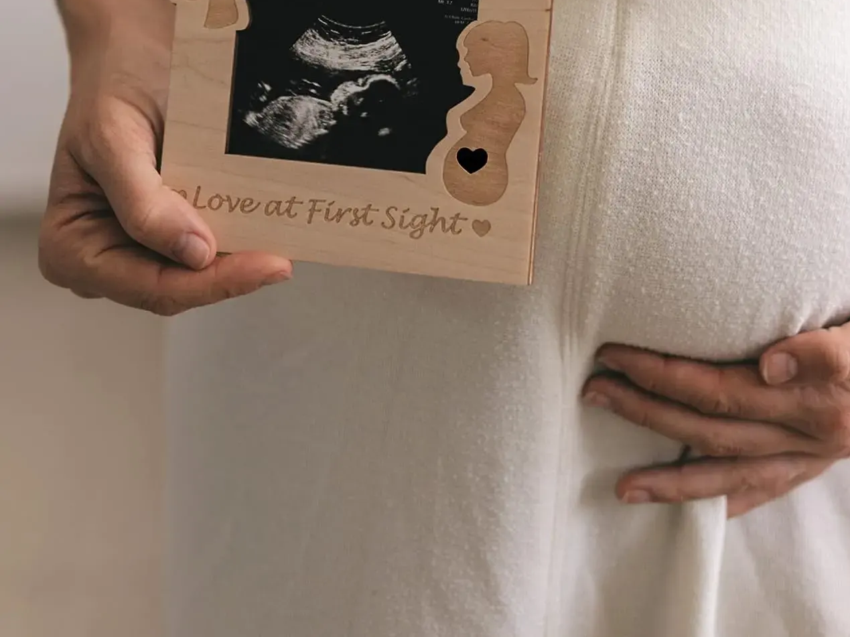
### how far the wooden picture frame located at x=360, y=86 from the maple wood frame located at x=345, y=185
[millimeters] Leave out the unit.
41

